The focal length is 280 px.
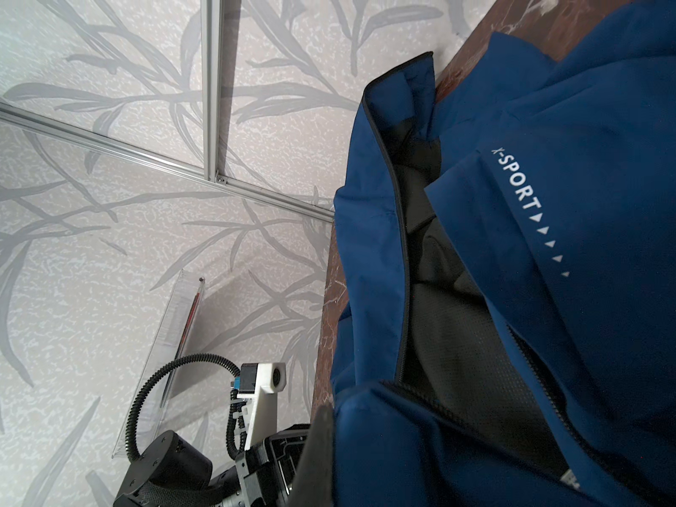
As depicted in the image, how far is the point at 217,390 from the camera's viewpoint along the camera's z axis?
70.8 cm

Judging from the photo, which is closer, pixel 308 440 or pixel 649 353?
pixel 308 440

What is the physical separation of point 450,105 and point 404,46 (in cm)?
15.4

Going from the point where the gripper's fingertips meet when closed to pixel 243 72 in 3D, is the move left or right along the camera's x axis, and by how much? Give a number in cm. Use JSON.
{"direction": "left", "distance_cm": 18.9}

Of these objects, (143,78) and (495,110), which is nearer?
(495,110)

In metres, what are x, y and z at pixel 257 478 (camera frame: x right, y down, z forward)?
(-0.073, 0.189, 0.254)

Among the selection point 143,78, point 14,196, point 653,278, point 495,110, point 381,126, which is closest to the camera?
point 653,278

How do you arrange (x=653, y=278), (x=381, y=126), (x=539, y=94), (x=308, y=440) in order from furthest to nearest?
(x=381, y=126) → (x=539, y=94) → (x=653, y=278) → (x=308, y=440)

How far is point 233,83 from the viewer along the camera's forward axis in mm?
598

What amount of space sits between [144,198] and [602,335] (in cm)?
94.7

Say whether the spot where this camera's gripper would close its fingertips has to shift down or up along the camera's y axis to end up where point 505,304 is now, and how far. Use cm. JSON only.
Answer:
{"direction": "up", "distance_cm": 2.4}

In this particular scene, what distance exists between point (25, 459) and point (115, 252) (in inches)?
16.64

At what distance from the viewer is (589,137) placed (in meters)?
0.159

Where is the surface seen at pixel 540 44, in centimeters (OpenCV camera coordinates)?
(22.3, -21.5, 32.0)

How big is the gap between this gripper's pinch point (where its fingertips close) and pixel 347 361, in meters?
0.337

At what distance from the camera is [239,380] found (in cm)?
32.5

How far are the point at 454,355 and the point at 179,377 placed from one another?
67.5cm

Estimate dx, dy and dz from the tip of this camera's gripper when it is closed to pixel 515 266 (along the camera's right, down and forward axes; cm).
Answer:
(10.2, -4.4, 6.8)

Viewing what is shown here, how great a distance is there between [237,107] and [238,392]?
1.894 ft

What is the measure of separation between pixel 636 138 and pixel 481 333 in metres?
0.164

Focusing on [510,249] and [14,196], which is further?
[14,196]

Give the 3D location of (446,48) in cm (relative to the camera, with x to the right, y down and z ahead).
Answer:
(18.9, -33.4, 50.3)

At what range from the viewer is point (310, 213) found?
0.953 meters

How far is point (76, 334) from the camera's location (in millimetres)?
636

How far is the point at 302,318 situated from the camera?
2.782 feet

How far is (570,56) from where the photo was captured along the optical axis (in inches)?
8.79

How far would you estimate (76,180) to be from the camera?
735 mm
